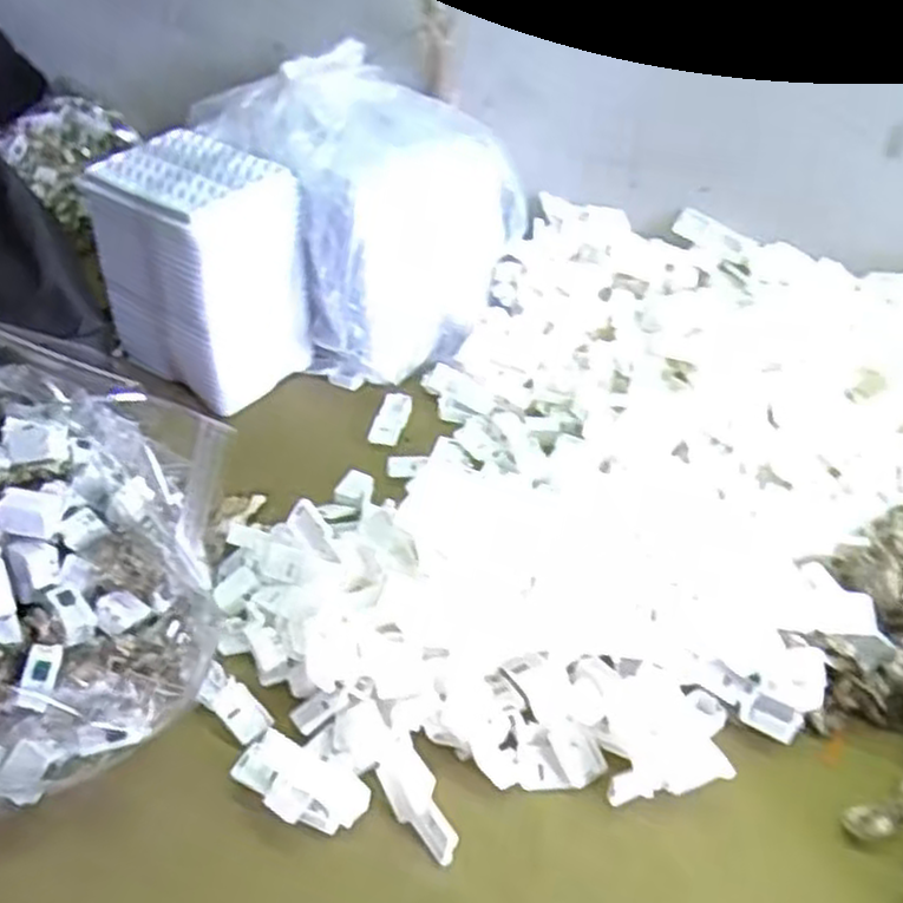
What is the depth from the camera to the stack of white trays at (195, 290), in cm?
65.4
